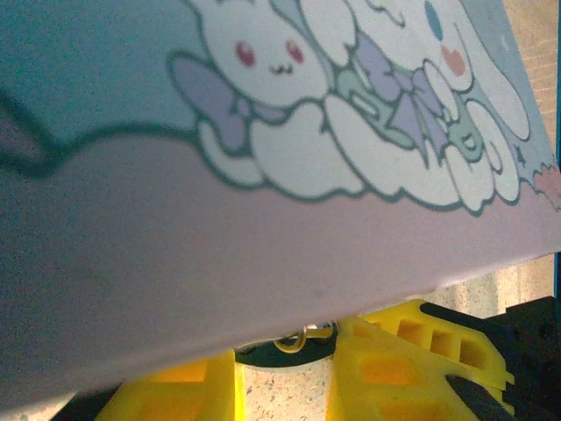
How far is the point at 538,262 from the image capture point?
0.465 metres

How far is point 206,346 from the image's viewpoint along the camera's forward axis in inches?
2.28

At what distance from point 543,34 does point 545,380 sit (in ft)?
1.595

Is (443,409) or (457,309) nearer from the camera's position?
(443,409)

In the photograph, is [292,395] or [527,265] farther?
[527,265]

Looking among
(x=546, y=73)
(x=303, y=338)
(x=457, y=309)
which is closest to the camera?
(x=303, y=338)

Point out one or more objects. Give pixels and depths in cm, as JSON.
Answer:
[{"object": "padlock", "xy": [305, 340], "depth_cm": 9.4}]

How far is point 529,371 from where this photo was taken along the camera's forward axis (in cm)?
14.1

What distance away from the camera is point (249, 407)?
6.25 inches

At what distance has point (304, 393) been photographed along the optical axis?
0.182m

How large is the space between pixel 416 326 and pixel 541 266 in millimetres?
453

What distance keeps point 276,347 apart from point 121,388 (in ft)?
0.151

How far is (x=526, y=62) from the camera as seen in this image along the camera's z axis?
15.83 inches

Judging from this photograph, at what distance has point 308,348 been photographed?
0.095 meters

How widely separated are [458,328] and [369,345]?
0.089 metres

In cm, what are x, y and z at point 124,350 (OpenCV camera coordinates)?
(-2.4, 2.1, 5.1)

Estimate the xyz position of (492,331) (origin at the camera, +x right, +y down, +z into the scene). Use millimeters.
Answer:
(93, 53, 148)

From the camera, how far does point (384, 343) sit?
7.4 centimetres
